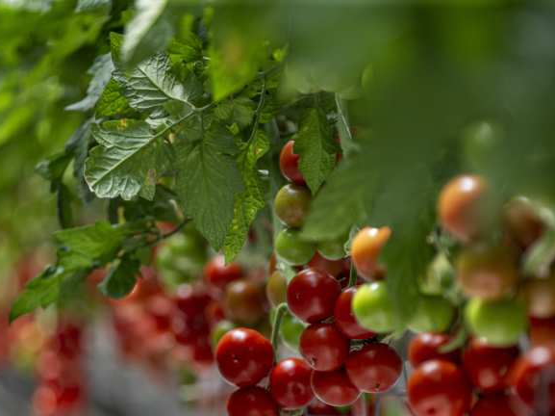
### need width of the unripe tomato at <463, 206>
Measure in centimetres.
About 2.8cm.

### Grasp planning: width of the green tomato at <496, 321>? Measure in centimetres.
3.1cm wide.

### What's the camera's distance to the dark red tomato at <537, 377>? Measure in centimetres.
It's 56.3cm away.

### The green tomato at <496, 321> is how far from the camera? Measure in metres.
The depth is 0.530m.

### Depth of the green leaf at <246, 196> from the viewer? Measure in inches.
Roughly 28.0in.

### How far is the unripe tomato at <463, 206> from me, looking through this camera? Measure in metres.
Somewhere near 0.484m.

